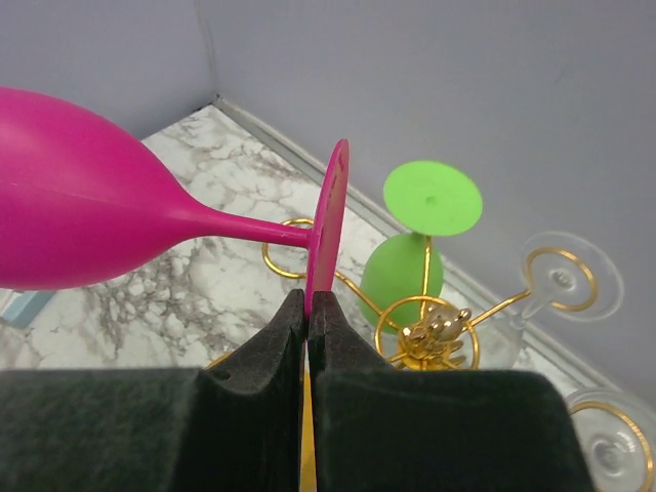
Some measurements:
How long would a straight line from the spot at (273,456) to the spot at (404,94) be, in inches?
21.1 inches
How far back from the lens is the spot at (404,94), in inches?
20.9 inches
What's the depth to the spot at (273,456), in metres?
0.060 metres
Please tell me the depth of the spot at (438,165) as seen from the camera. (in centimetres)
32.6 centimetres
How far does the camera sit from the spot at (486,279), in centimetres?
61.5 centimetres
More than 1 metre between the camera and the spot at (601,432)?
no
